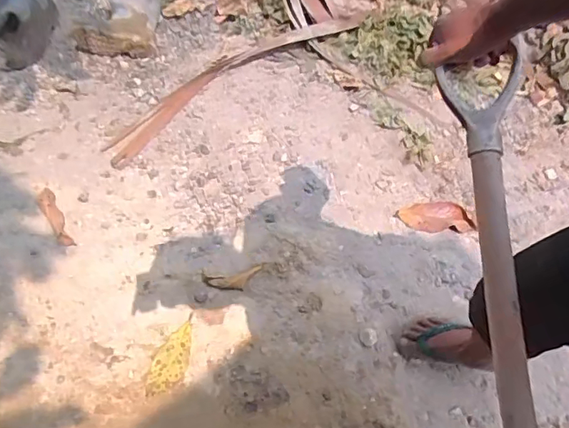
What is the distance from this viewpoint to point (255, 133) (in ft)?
5.007

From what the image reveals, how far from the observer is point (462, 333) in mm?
1111

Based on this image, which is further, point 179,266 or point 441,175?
point 441,175

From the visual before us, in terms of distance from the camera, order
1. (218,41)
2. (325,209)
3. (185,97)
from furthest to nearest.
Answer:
(218,41) → (185,97) → (325,209)

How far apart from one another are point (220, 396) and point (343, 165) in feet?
2.424

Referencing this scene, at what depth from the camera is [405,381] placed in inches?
46.05

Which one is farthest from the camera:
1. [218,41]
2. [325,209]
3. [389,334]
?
[218,41]

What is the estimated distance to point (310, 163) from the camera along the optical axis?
1498mm

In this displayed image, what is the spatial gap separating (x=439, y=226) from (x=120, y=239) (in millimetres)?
856

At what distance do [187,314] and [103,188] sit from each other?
1.519 feet

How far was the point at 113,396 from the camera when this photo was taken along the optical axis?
1.068 m

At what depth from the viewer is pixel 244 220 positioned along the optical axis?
54.29 inches

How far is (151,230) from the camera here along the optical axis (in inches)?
52.70

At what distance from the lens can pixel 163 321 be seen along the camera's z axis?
1186 mm

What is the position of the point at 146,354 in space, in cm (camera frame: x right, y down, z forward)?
(-31.0, 31.4, 113.5)

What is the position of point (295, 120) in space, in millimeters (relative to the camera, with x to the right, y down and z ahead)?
(31, -286, 1577)

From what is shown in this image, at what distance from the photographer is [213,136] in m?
1.522

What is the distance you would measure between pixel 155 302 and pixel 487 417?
78.1 centimetres

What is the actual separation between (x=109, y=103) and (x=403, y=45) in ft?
3.363

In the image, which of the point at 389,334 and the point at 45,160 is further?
the point at 45,160

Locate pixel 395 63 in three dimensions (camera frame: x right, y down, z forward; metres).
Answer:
(0.373, -0.515, 1.781)

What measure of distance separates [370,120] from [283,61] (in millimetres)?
362

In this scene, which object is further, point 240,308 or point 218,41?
point 218,41
